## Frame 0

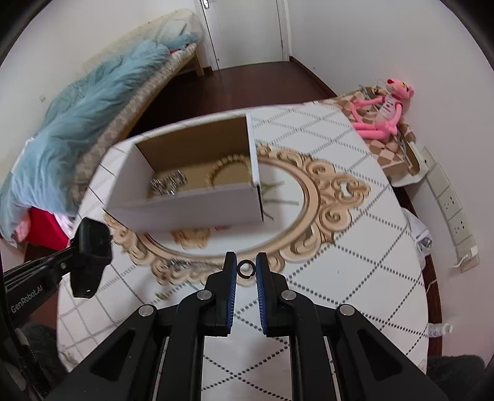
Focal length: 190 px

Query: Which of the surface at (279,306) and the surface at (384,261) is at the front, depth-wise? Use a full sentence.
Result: In this photo, of the surface at (279,306) and the surface at (384,261), the one closer to the camera is the surface at (279,306).
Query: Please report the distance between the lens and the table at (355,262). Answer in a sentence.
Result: The camera's distance to the table at (355,262) comes out to 17.9 cm.
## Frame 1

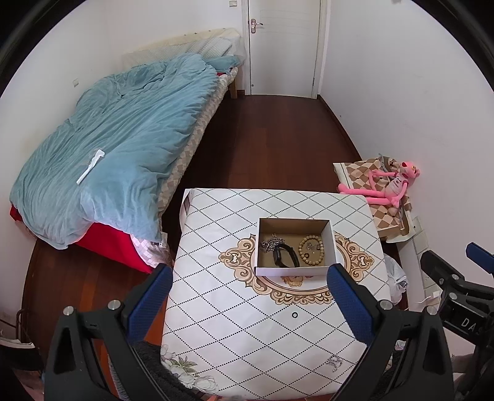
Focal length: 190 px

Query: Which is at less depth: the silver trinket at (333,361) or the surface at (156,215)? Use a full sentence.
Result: Of the silver trinket at (333,361) and the surface at (156,215), the lower depth value goes to the silver trinket at (333,361).
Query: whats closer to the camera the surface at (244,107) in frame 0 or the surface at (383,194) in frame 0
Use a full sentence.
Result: Between the surface at (383,194) in frame 0 and the surface at (244,107) in frame 0, the nearer to the camera turns out to be the surface at (383,194) in frame 0.
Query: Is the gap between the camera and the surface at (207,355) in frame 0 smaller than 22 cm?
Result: yes
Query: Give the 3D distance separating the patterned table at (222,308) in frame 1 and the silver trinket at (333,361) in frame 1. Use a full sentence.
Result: The real-world distance between the patterned table at (222,308) in frame 1 and the silver trinket at (333,361) in frame 1 is approximately 29.7 cm.
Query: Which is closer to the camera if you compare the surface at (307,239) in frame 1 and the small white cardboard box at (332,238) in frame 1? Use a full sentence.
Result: Comparing the surface at (307,239) in frame 1 and the small white cardboard box at (332,238) in frame 1, the smaller distance from the camera belongs to the small white cardboard box at (332,238) in frame 1.
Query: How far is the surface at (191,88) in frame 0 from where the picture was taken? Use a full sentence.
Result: The estimated depth of the surface at (191,88) in frame 0 from the camera is 161.7 cm.
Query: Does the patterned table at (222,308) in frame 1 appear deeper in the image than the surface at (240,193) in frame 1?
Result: no
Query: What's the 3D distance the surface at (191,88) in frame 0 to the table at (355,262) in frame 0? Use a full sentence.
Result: Going straight from the surface at (191,88) in frame 0 to the table at (355,262) in frame 0 covers 206.1 cm.
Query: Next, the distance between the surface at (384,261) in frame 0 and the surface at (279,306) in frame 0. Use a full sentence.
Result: A string stretched from the surface at (384,261) in frame 0 to the surface at (279,306) in frame 0 would measure 17.8 cm.
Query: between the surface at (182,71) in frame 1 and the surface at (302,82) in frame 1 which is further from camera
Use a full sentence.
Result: When the surface at (182,71) in frame 1 and the surface at (302,82) in frame 1 are compared by camera distance, the farther is the surface at (302,82) in frame 1.
